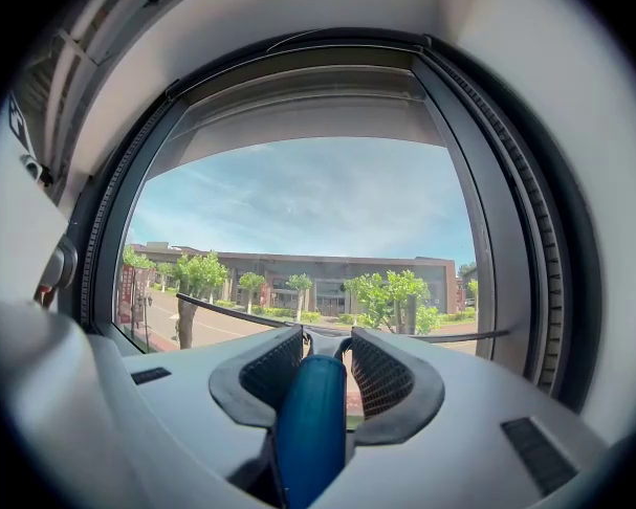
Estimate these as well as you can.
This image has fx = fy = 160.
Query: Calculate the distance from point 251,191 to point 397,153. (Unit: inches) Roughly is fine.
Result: around 16 inches
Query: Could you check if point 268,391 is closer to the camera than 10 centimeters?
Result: yes
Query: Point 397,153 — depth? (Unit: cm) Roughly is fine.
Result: around 33 centimeters
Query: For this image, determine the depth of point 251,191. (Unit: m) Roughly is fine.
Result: around 0.42 meters
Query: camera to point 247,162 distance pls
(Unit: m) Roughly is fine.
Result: around 0.43 meters
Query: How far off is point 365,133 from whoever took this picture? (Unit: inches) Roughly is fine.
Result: around 13 inches
